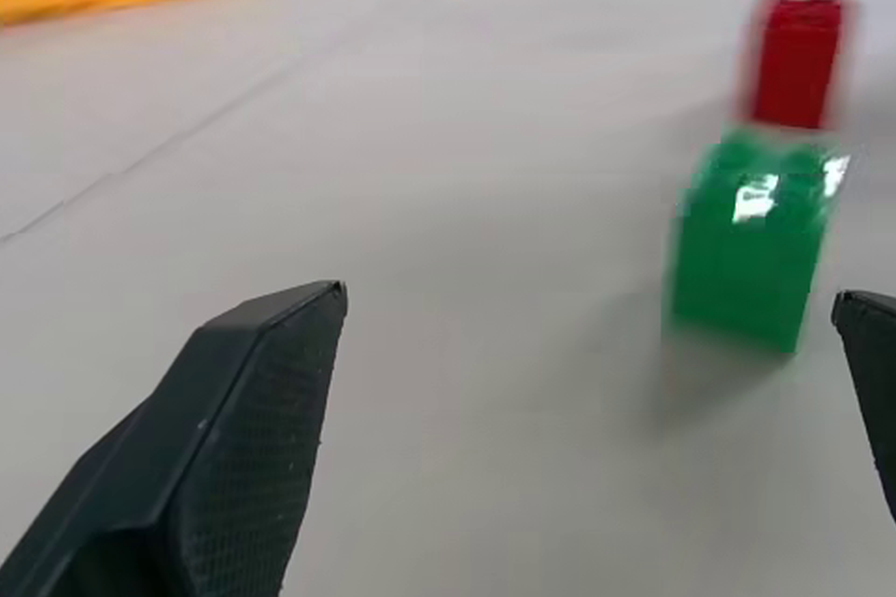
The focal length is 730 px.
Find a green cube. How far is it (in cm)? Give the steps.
Position in the image: (751, 226)
Edge pixels: (681, 213), (817, 252)
Size in the image = √((817 − 681)² + (252 − 213)²) = 141 px
True size ≈ 3.2 cm
Distance = focal length × true size ÷ size in the image = 730 × 3.2 ÷ 141 = 16.6 cm
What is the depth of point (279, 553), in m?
0.074
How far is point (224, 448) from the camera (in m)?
0.063
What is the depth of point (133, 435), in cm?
6.2
